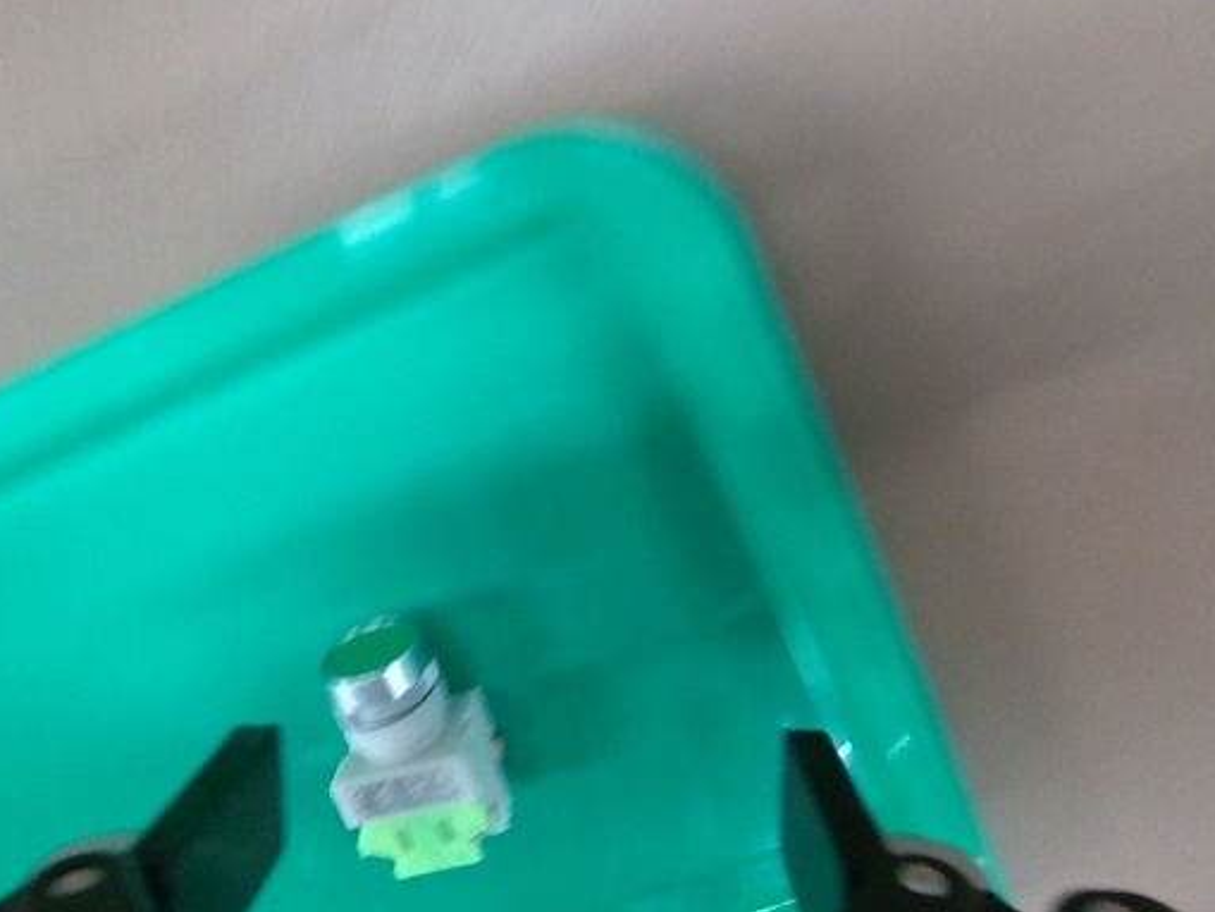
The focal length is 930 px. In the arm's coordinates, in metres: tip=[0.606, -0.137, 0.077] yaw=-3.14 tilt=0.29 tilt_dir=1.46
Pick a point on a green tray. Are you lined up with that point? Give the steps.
Green tray: at (507, 409)
Going straight down, the gripper lands at: (562, 529)
Error right in the image ≈ -0.013 m
Error up in the image ≈ 0.034 m
Image right, in the arm's axes = (cos(yaw), sin(yaw)) = (cos(-3.14), sin(-3.14)) = (-1.000, -0.002)
Image up, in the arm's axes = (-sin(yaw), cos(yaw)) = (0.002, -1.000)
Move = error right × image right + error up × image up = -0.013 × (-1.000, -0.002) + 0.034 × (0.002, -1.000) = (0.013, -0.034) m
New position = tip + move = (0.606, -0.137) + (0.013, -0.034) = (0.619, -0.171) m
Length of the move = √(0.013² + (-0.034)²) = 0.036 m
Lined up (within 0.02 m)? 0.036 ≥ 0.02, so no
